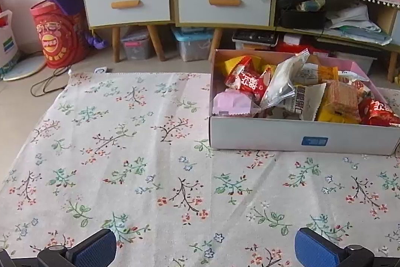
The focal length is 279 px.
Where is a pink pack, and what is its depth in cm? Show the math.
Location: (232, 104)
Edge pixels: (213, 102), (254, 103)
Size in pixels = sqrt((254 - 213)**2 + (103 - 102)**2) = 41 px
Actual size ~ 4.4 cm
Depth = focal length * actual size / size in pixels = 279 * 4.4 / 41 = 29.9 cm
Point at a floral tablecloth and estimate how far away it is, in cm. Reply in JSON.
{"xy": [139, 167], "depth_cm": 31.6}
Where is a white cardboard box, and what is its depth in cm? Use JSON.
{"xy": [303, 140], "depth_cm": 31.0}
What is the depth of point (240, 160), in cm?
32.0
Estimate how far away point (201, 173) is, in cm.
30.8
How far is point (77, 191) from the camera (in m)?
0.291
